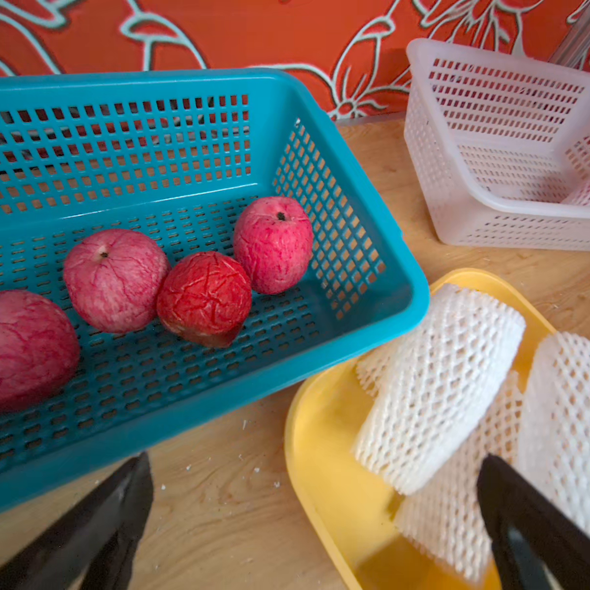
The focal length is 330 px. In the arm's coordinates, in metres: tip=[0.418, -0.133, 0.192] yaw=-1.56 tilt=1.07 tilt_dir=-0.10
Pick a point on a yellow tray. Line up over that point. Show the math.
Yellow tray: at (328, 450)
Going straight down, the gripper lands at: (267, 501)
Offset right in the picture: about 0.043 m
Offset up in the picture: about 0.032 m
Picture right, in the arm's axes = (cos(yaw), sin(yaw)) = (cos(-1.56), sin(-1.56)) = (0.011, -1.000)
Picture up, in the arm's axes = (-sin(yaw), cos(yaw)) = (1.000, 0.011)
Move = offset right * picture right + offset up * picture up = 0.043 * (0.011, -1.000) + 0.032 * (1.000, 0.011) = (0.032, -0.043) m
Goal = tip + move = (0.418, -0.133) + (0.032, -0.043) = (0.450, -0.176) m
Length of the move = sqrt(0.032^2 + (-0.043)^2) = 0.054 m
Lined up before moving (within 0.02 m)? 0.054 >= 0.02, so no
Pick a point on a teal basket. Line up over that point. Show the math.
Teal basket: at (94, 143)
Going straight down, the gripper lands at: (267, 501)
Offset right in the picture: about -0.168 m
Offset up in the picture: about 0.232 m
Picture right, in the arm's axes = (cos(yaw), sin(yaw)) = (cos(-1.56), sin(-1.56)) = (0.011, -1.000)
Picture up, in the arm's axes = (-sin(yaw), cos(yaw)) = (1.000, 0.011)
Move = offset right * picture right + offset up * picture up = -0.168 * (0.011, -1.000) + 0.232 * (1.000, 0.011) = (0.230, 0.171) m
Goal = tip + move = (0.418, -0.133) + (0.230, 0.171) = (0.648, 0.038) m
Length of the move = sqrt(0.230^2 + 0.171^2) = 0.287 m
Lined up before moving (within 0.02 m)? 0.287 >= 0.02, so no
